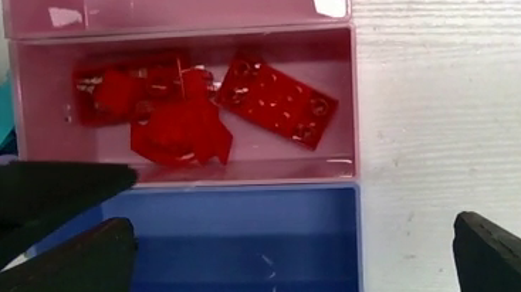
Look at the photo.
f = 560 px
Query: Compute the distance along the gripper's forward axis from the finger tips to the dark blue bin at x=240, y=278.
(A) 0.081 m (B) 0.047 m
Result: (A) 0.081 m
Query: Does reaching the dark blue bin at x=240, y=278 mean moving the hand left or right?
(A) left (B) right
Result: (A) left
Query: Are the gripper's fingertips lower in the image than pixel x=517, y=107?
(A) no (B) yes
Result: (B) yes
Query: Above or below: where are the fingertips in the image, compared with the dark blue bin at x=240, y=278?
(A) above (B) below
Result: (A) above
